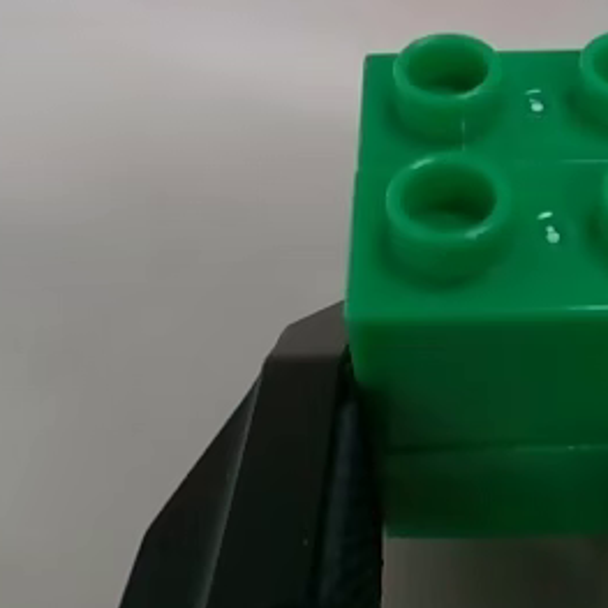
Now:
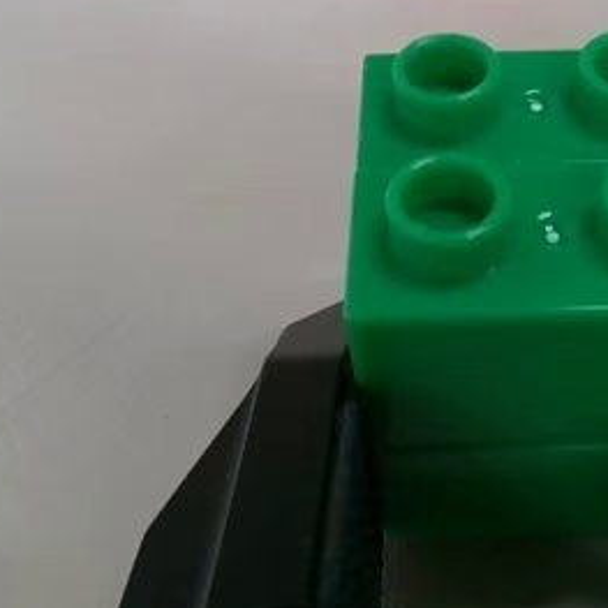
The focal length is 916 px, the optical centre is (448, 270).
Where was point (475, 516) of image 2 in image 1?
moved
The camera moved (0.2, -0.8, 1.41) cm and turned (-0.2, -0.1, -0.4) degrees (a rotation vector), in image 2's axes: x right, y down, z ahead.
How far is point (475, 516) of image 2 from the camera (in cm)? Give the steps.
Same point in image 1: it moved, so can't triangulate
Estimated depth ~ 8.8 cm
